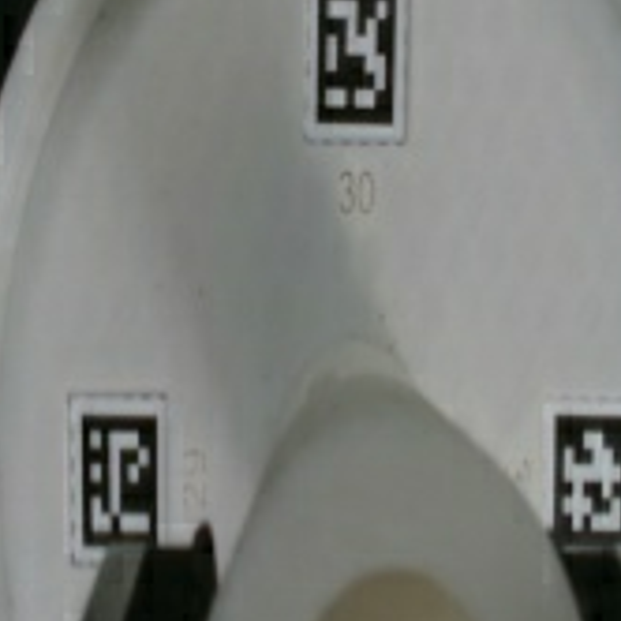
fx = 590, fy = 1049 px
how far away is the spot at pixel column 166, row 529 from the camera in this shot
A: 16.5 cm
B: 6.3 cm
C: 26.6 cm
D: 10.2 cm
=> A
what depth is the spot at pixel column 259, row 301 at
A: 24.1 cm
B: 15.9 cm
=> B
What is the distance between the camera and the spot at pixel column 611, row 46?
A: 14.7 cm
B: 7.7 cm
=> A
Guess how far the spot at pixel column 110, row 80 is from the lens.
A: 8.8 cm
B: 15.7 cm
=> B
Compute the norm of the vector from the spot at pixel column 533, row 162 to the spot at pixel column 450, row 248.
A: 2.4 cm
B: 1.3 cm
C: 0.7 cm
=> A
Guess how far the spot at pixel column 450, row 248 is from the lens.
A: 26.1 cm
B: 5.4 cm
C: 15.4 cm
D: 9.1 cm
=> C
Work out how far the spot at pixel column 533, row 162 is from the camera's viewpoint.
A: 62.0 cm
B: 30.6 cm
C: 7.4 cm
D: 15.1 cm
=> D
